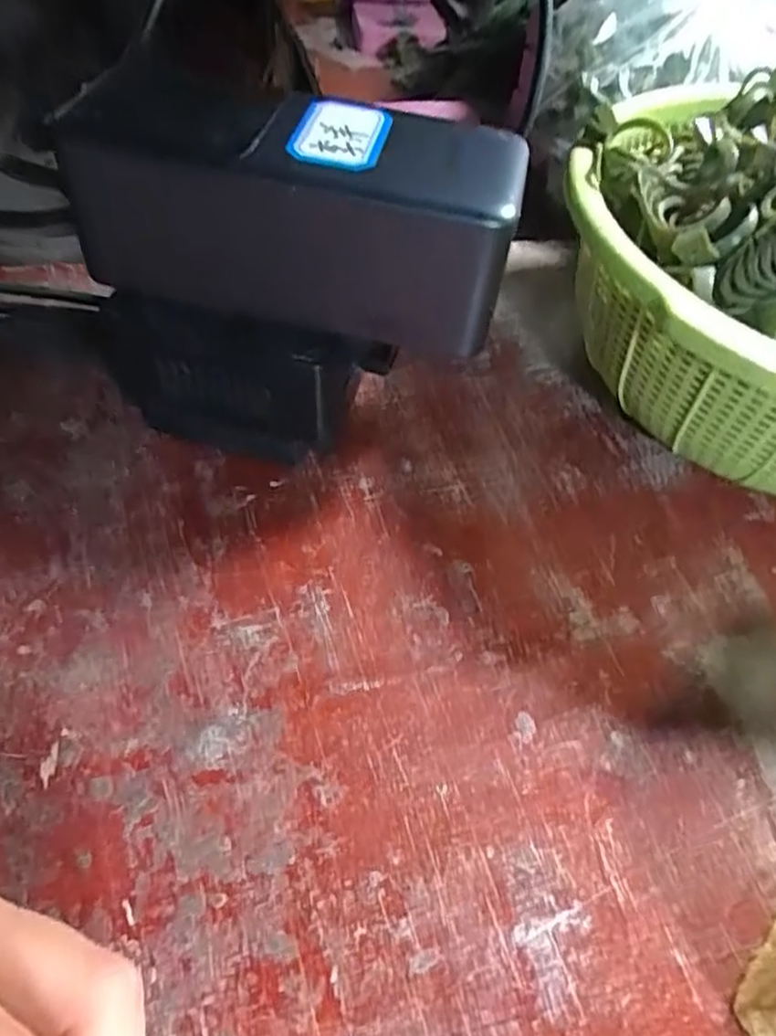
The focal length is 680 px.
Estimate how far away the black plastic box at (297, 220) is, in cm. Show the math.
Endpoints: (59, 166), (514, 235)
Physical span ≈ 13.9 cm
Span in pixels = sqrt((514 - 59)^2 + (235 - 166)^2) = 460 px
Distance from the camera = focal length * physical span / span in pixels = 680 * 13.9 / 460 = 20.5 cm
